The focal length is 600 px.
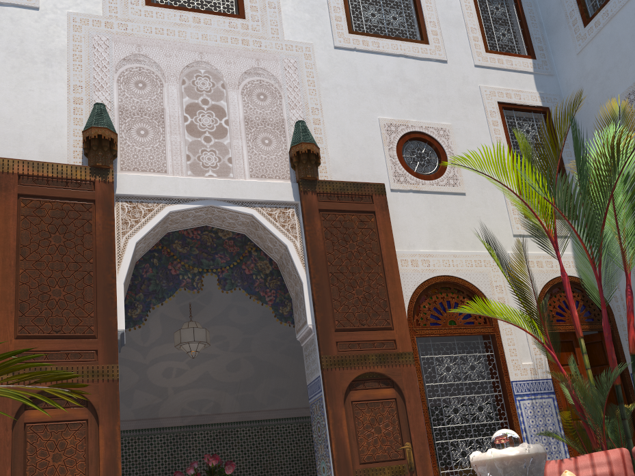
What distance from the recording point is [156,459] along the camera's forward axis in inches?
196

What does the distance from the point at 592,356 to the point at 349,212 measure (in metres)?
1.99

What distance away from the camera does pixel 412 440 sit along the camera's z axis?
3.24 metres

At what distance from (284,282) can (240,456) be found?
2205 millimetres

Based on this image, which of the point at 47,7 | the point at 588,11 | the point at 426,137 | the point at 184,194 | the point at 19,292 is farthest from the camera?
the point at 588,11

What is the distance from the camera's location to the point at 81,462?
8.96 feet

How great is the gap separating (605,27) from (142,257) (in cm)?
364

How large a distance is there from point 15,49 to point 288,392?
3.49 metres

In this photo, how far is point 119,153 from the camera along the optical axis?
11.8ft

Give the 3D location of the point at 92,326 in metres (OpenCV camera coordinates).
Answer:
(-1.15, 0.45, 3.03)

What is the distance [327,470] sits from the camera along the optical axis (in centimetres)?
318

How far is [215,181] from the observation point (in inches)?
144

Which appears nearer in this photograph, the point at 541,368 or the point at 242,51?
the point at 541,368

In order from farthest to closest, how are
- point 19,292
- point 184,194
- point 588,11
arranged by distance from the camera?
point 588,11 → point 184,194 → point 19,292

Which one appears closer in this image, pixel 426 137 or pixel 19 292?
pixel 19 292

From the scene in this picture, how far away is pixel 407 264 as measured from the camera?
12.5 feet

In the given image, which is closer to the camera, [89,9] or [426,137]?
[89,9]

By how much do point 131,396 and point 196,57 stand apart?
114 inches

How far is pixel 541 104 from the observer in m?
4.82

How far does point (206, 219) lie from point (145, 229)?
0.45m

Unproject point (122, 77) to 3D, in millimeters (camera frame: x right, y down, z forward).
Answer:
(-1177, -952, 3812)

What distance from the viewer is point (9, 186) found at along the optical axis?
3.19 m

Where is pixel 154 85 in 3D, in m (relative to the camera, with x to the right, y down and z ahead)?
(-0.99, -0.92, 3.86)
